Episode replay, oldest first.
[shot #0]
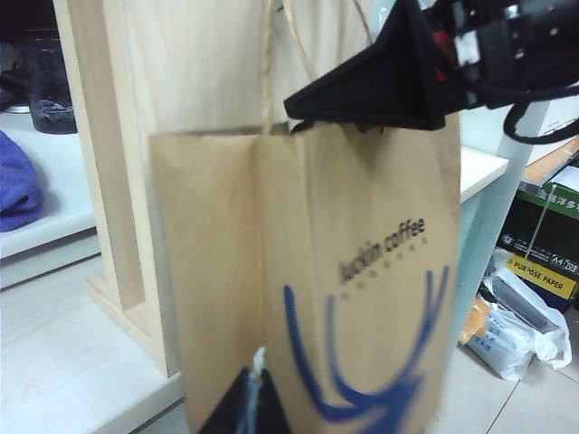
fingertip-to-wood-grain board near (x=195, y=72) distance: 6.6 inches
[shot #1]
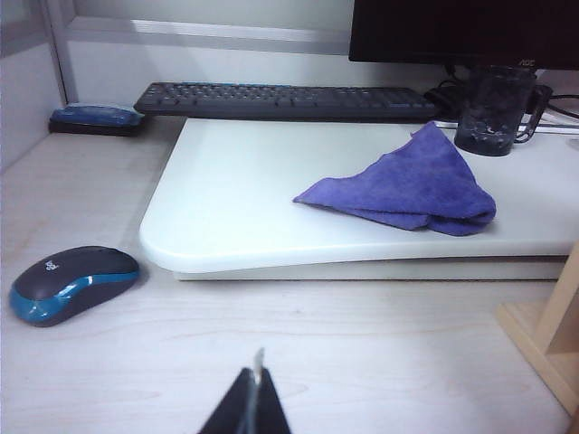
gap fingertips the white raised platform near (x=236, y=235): 9.8 inches
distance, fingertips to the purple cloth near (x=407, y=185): 11.9 inches
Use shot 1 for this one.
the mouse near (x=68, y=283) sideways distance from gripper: 6.5 inches to the left
